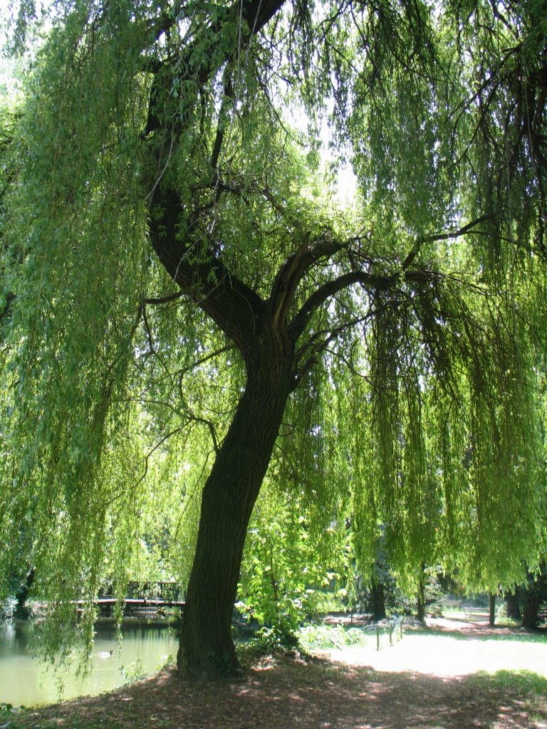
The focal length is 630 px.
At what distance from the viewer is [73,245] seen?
338 centimetres

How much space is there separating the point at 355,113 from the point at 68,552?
4233 mm

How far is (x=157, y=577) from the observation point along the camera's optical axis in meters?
7.62

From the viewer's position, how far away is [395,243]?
18.7 ft

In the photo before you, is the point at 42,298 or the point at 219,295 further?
the point at 219,295

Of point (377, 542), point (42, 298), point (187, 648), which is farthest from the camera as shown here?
point (377, 542)

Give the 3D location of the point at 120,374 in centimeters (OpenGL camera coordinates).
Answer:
(-102, -6, -418)

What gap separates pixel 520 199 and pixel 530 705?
3.97 metres

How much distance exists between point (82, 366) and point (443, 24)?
3962mm

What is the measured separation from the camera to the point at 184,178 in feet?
15.4

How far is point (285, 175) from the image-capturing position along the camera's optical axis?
5426 mm

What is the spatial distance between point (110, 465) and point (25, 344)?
269 cm

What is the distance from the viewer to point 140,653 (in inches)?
548

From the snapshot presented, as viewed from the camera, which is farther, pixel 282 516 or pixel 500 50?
pixel 282 516

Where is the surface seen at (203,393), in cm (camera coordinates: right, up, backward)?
(-78, -32, -699)

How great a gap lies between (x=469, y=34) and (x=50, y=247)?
125 inches

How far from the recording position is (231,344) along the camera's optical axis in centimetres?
648

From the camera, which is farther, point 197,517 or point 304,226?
point 197,517

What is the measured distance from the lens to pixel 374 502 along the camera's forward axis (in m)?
6.37

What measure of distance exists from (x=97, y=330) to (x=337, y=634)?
7.25 meters

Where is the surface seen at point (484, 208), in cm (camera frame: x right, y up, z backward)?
(164, 121, -489)

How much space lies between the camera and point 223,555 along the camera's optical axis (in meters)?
5.54

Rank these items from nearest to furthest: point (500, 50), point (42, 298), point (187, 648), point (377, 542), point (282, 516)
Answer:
point (42, 298)
point (500, 50)
point (187, 648)
point (377, 542)
point (282, 516)
